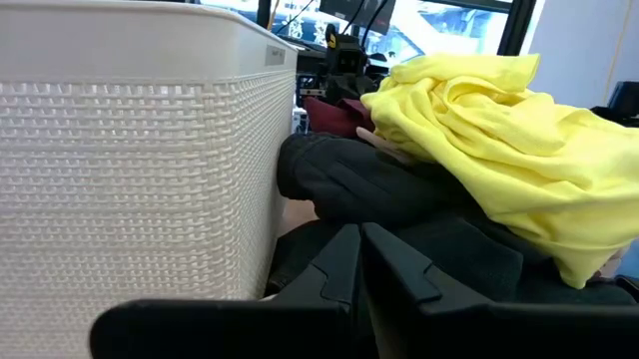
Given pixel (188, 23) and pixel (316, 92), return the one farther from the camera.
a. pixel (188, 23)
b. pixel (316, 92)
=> b
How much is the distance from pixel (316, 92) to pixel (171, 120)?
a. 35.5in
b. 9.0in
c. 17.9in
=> c
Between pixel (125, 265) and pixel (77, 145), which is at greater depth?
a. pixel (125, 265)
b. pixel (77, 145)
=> a
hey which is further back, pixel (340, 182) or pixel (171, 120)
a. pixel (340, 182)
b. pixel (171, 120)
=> a
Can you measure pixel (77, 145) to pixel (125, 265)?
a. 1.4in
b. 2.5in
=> b
